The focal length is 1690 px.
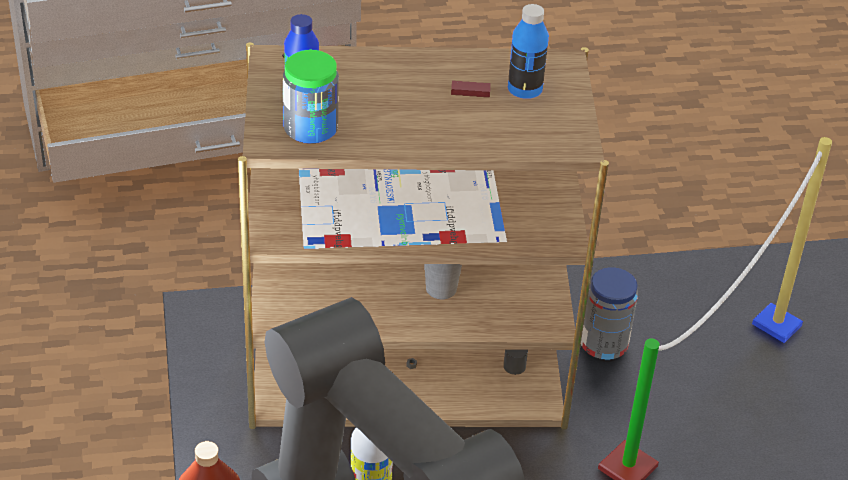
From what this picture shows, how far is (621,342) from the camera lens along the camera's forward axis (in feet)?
9.211

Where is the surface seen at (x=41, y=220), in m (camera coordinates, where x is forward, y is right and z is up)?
(3.974, -0.897, 0.046)

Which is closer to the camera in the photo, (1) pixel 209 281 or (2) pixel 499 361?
(2) pixel 499 361

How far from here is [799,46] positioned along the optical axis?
15.146 ft

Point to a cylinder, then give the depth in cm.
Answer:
(515, 361), 275.6 cm

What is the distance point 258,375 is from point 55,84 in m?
1.437

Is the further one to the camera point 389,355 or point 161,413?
point 161,413

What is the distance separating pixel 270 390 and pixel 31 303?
1223 mm

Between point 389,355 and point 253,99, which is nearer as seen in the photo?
point 253,99

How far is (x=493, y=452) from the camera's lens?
6.913ft

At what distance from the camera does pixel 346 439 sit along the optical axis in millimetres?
2682

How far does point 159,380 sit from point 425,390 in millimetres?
1048

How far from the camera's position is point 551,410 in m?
2.724

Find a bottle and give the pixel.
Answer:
[528, 54]

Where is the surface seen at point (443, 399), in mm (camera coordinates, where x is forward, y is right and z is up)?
(2731, 31, -257)

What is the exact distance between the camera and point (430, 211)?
2.522m

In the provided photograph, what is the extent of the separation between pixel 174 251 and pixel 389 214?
1.500 metres

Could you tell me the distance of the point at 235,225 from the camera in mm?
3991

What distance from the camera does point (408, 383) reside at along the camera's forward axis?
2.753 meters
